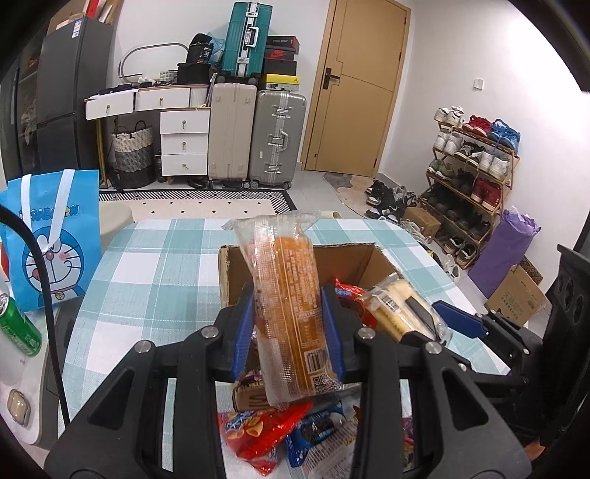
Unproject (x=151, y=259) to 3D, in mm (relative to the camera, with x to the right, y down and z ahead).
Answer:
(-289, 62, 412)

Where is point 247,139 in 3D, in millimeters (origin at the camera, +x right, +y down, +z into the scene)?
(-353, -780, 1817)

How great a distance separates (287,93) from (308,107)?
1.079m

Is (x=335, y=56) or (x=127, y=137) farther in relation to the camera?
(x=335, y=56)

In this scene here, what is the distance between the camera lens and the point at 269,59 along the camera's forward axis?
160.3 centimetres

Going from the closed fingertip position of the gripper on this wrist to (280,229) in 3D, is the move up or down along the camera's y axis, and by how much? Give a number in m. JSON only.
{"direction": "up", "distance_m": 0.035}

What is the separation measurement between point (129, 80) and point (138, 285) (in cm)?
263.1

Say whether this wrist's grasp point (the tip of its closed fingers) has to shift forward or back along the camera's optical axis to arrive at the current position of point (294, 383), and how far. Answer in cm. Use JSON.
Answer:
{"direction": "back", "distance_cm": 3.2}

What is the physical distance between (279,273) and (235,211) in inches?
63.84

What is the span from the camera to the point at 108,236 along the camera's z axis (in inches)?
36.47

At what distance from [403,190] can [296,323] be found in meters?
2.692

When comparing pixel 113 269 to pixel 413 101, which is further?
pixel 413 101

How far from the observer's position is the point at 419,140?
7.991ft

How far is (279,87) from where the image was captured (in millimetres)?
1763

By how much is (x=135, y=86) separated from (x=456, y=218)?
3.174 metres

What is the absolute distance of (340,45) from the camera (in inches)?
85.35

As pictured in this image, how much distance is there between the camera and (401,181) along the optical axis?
287.9 centimetres

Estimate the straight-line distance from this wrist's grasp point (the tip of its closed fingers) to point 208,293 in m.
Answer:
0.296

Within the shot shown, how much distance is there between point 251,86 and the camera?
1562mm

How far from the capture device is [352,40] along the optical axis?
2133mm

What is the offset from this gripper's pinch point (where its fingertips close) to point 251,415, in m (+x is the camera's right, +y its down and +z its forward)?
(-0.040, 0.165, 0.050)

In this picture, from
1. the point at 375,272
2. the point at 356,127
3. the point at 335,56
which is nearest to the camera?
the point at 375,272

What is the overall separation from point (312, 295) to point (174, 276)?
36.6 cm

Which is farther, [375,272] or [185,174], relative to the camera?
[185,174]

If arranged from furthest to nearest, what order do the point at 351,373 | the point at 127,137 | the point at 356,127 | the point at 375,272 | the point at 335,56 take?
the point at 356,127, the point at 335,56, the point at 127,137, the point at 375,272, the point at 351,373

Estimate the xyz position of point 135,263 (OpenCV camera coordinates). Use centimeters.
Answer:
(-32.2, 7.0, 39.1)

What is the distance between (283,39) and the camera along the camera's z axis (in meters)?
1.588
